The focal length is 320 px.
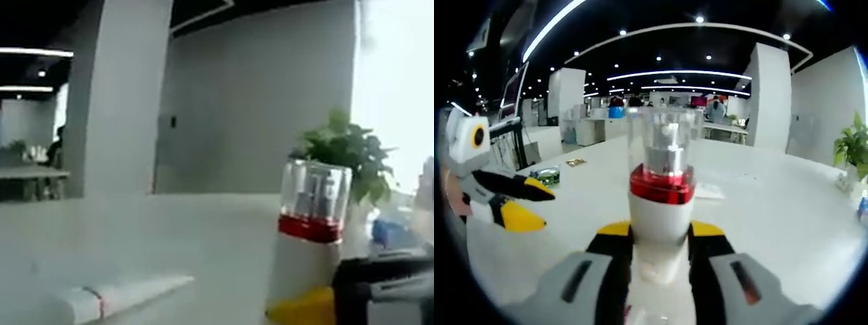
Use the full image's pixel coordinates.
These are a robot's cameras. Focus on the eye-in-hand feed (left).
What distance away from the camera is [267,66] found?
113.10 inches

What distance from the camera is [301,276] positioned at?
186 mm

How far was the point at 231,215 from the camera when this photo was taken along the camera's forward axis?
35.42 inches

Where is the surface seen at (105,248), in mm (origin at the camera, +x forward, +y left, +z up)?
(497, 183, -135)

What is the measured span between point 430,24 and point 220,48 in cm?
203.9

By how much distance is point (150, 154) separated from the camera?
296.5cm

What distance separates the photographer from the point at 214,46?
131.12 inches

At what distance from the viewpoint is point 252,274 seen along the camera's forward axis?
44.5 centimetres

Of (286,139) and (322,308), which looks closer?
(322,308)

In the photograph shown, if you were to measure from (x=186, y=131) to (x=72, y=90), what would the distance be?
1.277 metres

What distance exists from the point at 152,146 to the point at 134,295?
8.946ft

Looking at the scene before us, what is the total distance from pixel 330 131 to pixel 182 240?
0.724 metres

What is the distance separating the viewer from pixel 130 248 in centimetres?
51.1

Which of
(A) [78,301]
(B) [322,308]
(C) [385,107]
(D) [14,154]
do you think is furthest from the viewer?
(D) [14,154]

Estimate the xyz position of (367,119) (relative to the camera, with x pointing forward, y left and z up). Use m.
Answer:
(2.258, -1.118, 0.381)

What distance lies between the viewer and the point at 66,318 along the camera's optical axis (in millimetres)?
265

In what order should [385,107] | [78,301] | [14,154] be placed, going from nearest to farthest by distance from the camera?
[78,301]
[385,107]
[14,154]

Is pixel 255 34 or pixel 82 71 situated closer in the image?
pixel 82 71

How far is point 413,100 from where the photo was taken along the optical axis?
6.564 ft

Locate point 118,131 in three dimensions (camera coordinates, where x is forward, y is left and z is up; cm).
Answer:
(271.6, 83.7, 29.2)

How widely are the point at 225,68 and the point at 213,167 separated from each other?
103.0 centimetres

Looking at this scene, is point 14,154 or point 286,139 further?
point 14,154

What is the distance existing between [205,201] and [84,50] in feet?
7.577
